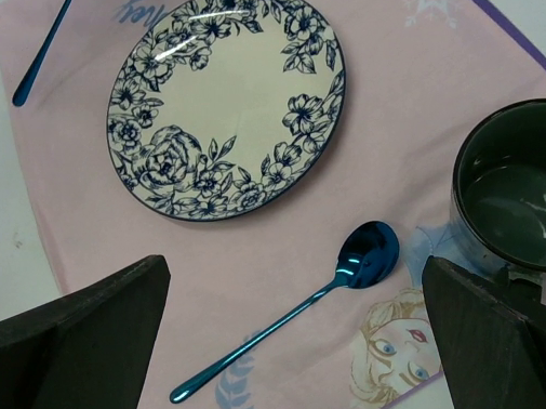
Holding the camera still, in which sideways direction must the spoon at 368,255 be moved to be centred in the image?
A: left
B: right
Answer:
A: left
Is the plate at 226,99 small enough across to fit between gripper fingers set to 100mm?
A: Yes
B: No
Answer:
B: No
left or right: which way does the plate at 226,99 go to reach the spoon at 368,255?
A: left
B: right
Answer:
B: right
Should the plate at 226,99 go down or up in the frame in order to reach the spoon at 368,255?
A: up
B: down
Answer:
B: down
